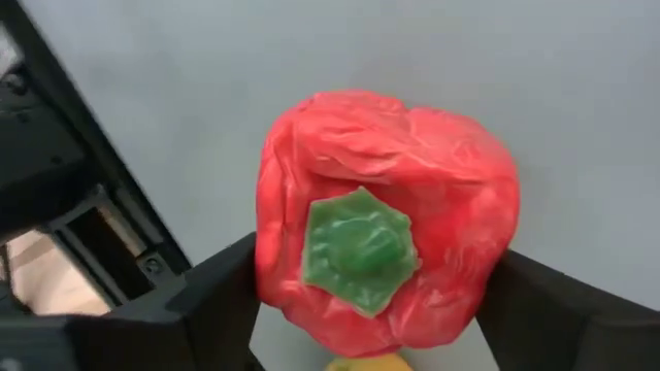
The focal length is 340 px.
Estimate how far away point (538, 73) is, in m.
0.118
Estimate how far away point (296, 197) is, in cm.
8.2
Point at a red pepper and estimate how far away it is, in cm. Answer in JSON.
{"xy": [387, 223], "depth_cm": 7.8}
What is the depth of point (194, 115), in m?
0.150
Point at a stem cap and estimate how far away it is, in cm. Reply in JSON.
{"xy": [361, 247], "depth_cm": 7.8}
